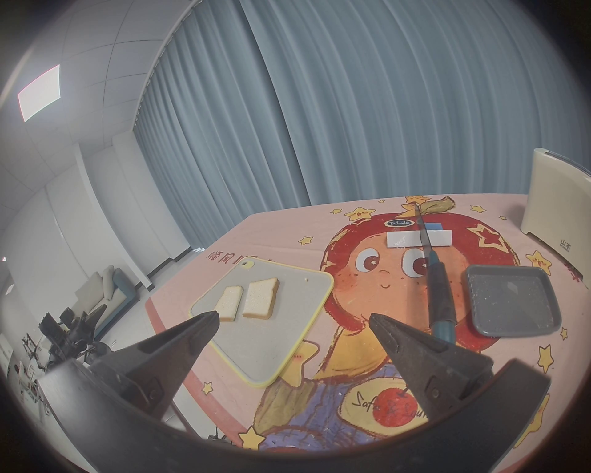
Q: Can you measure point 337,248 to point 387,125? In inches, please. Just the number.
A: 31.4
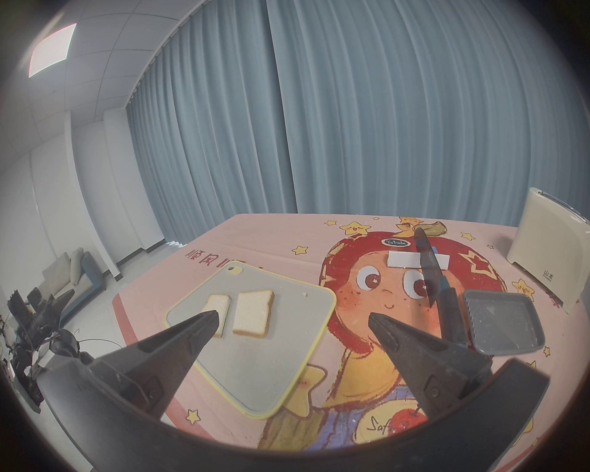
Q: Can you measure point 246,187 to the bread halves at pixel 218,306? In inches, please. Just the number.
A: 46.4
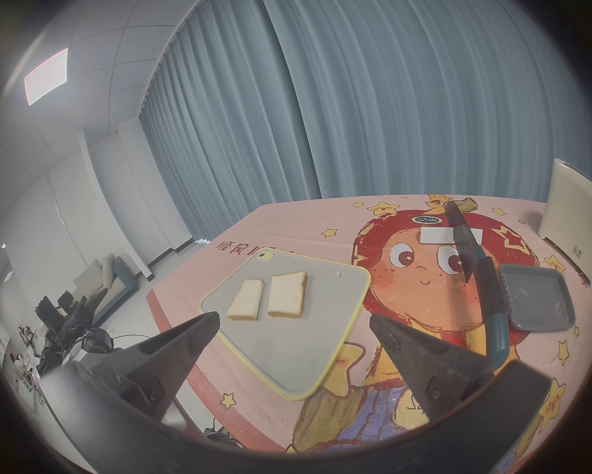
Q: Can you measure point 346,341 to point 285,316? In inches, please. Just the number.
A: 3.3
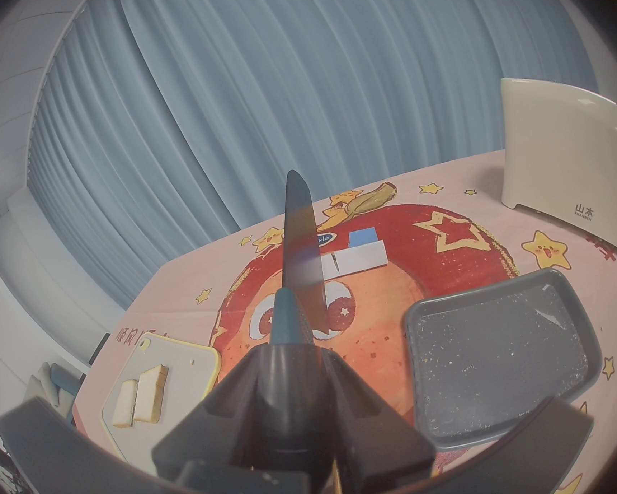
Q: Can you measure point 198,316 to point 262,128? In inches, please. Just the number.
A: 33.2
